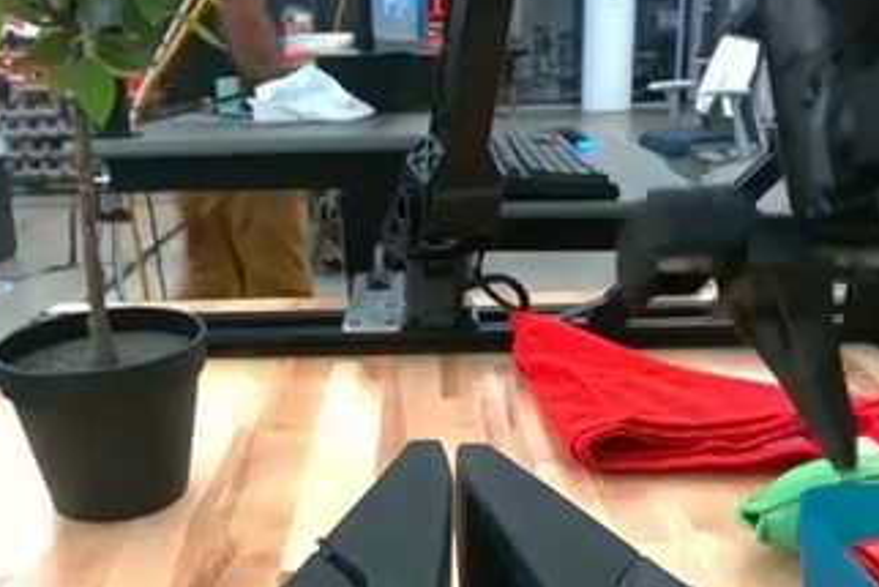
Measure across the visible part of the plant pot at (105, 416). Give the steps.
Real span ≈ 9.7 cm
Edges: (20, 414), (195, 414)
Apparent span = 195 - 20 = 175 px
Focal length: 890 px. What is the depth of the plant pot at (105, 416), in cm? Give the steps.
Distance = focal length * real span / apparent span = 890 * 9.7 / 175 = 49.3 cm
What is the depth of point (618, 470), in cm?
54.4
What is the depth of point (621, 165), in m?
1.216
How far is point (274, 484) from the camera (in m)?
0.545
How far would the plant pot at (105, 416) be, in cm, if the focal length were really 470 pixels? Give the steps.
Distance = focal length * real span / apparent span = 470 * 9.7 / 175 = 26.1 cm
